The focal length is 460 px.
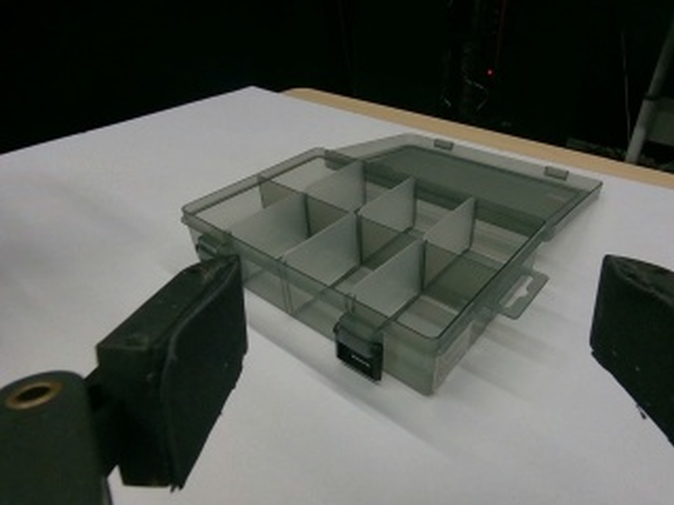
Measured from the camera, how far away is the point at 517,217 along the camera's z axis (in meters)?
0.28

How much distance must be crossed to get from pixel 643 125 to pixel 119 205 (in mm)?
1523

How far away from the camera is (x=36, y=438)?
0.172ft

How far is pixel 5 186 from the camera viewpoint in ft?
1.45

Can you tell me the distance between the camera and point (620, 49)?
1.50 metres

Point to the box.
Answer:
(375,253)

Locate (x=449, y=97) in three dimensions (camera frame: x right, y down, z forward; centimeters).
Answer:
(44.5, -60.8, 176.2)

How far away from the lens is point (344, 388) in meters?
0.23

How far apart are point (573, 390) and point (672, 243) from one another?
17.3cm

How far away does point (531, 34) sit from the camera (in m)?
1.58

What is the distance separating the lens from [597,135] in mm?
1689

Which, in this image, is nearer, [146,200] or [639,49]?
[146,200]

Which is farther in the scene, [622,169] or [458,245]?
[622,169]

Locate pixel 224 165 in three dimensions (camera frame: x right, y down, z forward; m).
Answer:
(-0.108, -0.085, 0.459)

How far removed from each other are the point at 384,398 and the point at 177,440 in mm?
167

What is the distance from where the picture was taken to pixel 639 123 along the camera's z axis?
1.36 m

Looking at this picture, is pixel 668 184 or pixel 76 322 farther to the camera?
pixel 668 184

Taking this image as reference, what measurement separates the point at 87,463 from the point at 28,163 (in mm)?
528
